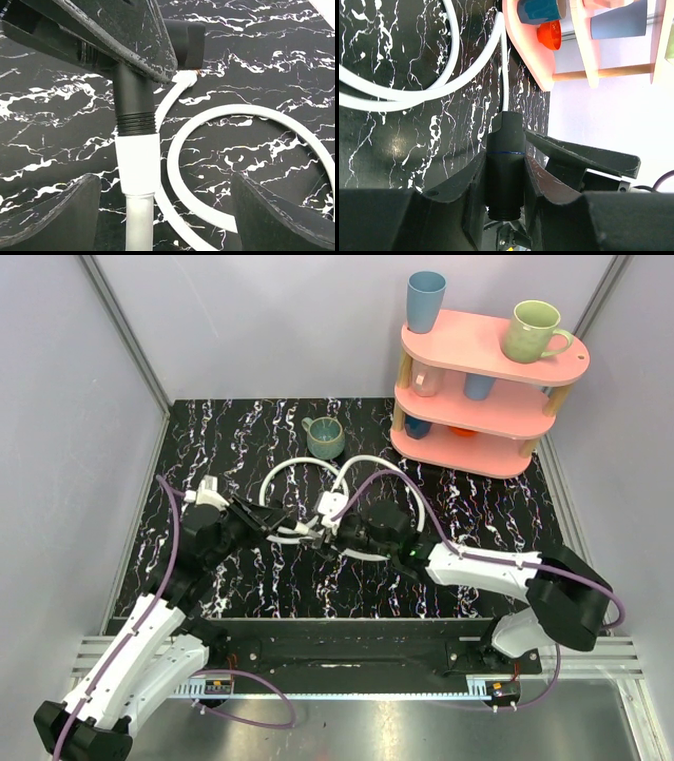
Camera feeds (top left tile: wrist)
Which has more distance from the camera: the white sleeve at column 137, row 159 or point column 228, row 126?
point column 228, row 126
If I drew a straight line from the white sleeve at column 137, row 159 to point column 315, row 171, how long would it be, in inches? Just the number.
14.1
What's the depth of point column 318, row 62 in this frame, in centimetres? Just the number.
56.4
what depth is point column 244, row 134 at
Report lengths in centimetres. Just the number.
42.2
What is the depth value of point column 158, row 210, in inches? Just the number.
13.0
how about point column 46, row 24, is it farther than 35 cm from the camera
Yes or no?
No
